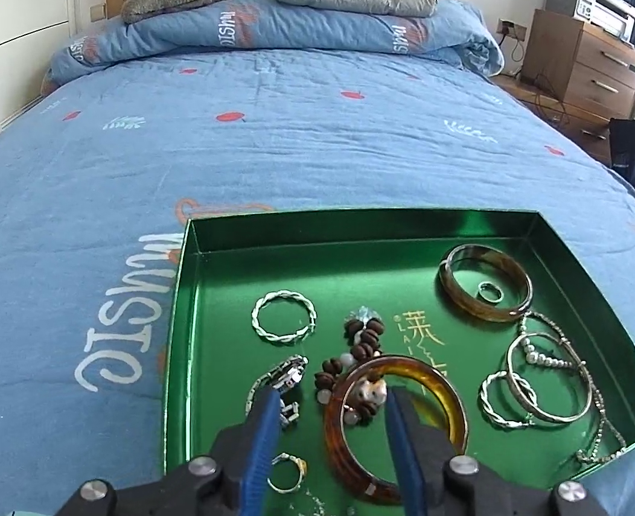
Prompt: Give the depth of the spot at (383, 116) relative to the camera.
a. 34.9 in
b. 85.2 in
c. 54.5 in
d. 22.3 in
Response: d.

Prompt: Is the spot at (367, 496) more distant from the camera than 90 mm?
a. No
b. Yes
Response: b.

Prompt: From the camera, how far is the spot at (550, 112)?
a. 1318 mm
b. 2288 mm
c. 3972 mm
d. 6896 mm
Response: a.

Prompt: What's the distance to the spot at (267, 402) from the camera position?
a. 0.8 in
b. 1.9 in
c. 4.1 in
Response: c.

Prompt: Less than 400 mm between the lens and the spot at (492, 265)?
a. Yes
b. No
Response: a.

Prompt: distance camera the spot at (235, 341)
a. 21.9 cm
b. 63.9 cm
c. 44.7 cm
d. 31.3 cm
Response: a.

